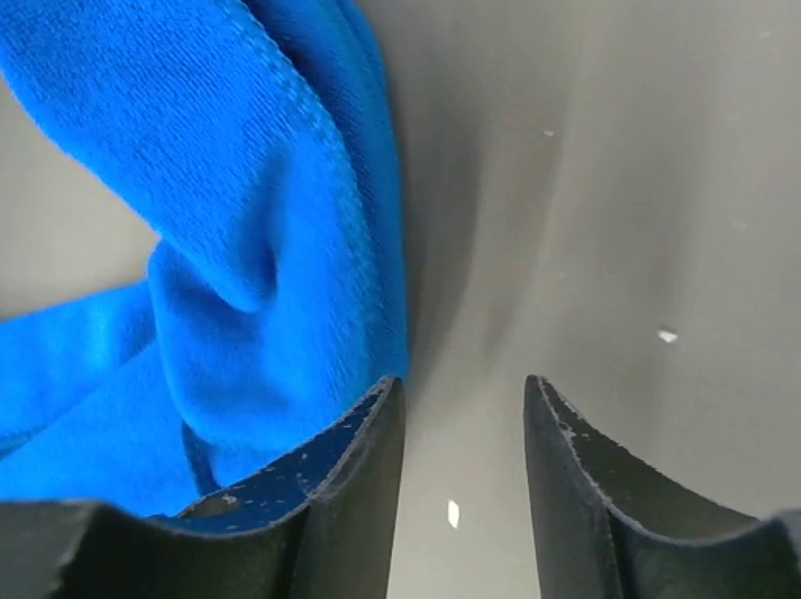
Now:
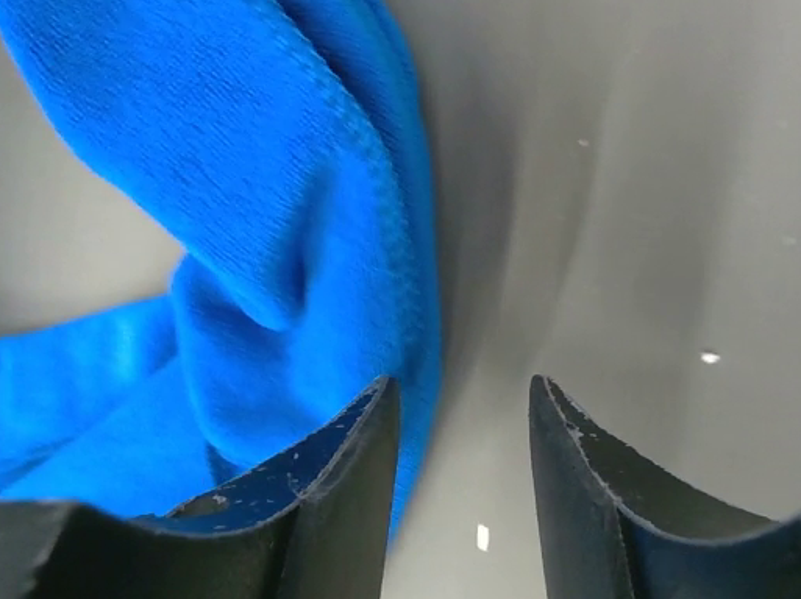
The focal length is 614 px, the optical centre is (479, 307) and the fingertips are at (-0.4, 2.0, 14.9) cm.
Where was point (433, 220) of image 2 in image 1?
[399, 205]
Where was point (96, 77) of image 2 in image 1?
[61, 59]
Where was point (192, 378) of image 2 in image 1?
[168, 360]
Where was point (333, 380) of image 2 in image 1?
[301, 358]
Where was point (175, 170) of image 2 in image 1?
[137, 150]
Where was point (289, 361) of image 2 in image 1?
[262, 341]
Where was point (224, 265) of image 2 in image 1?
[188, 245]
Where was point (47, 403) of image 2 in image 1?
[18, 391]
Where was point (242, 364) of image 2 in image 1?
[216, 345]
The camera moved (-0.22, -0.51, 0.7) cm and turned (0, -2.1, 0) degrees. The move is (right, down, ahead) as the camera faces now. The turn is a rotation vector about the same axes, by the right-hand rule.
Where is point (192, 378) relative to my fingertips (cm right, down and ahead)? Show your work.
Same point in image 1: (168, 360)
Lens distortion: small
Without the rotation = (168, 360) rotated by (0, 2.1, 0) degrees = (196, 359)
Disparity in y = 359 − 378 = -19 px
Pixels from centre = 359 − 307 = 52 px
Depth = (focal length × move down − pixels from centre × move ahead) / disparity = (614 × (-0.51) − 52 × 0.7) / (-19) = (-313.14 − 36.4) / (-19) = -349.54 / (-19) = 18.4 cm
Right of the camera = (x − centre x) × depth / focal length = (192 − 479) × 18.4 / 614 = -8.6 cm
Down from the camera = (y − centre y) × depth / focal length = (378 − 307) × 18.4 / 614 = 2.1 cm
Offset = (right, down, depth) − fingertips = (-8.6, 2.1, 18.4) − (-0.4, 2.0, 14.9) = (-8.2, 0.1, 3.5) cm
Would closing now pinch that exact spot? no
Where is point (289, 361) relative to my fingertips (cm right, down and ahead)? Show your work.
Same point in image 1: (262, 341)
Lens distortion: small
Without the rotation = (262, 341) rotated by (0, 2.1, 0) degrees = (287, 341)
Disparity in y = 341 − 361 = -20 px
Pixels from centre = 341 − 307 = 34 px
Depth = (focal length × move down − pixels from centre × move ahead) / disparity = (614 × (-0.51) − 34 × 0.7) / (-20) = (-313.14 − 23.8) / (-20) = -336.94 / (-20) = 16.8 cm
Right of the camera = (x − centre x) × depth / focal length = (289 − 479) × 16.8 / 614 = -5.2 cm
Down from the camera = (y − centre y) × depth / focal length = (361 − 307) × 16.8 / 614 = 1.5 cm
Offset = (right, down, depth) − fingertips = (-5.2, 1.5, 16.8) − (-0.4, 2.0, 14.9) = (-4.8, -0.5, 1.9) cm
Would closing now pinch that exact spot? no
